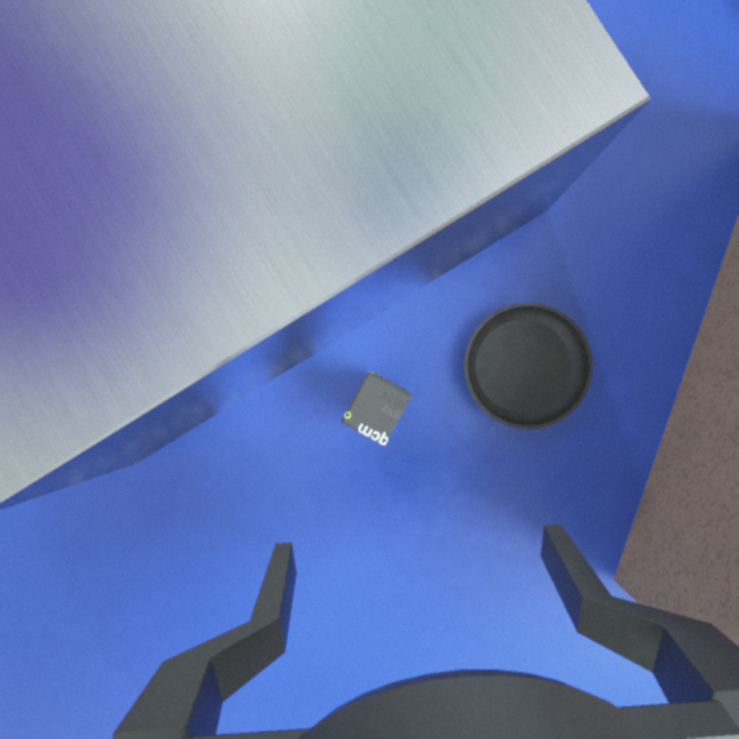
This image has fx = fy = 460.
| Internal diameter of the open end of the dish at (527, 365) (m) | 0.048 metres |
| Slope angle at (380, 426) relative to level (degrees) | 0° |
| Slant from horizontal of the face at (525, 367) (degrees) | 0° |
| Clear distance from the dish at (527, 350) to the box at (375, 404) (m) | 0.023 metres |
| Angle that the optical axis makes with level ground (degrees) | 87° |
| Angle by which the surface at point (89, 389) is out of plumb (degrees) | 90° |
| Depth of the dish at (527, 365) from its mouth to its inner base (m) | 0.008 metres |
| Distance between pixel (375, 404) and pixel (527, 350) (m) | 0.081 metres |
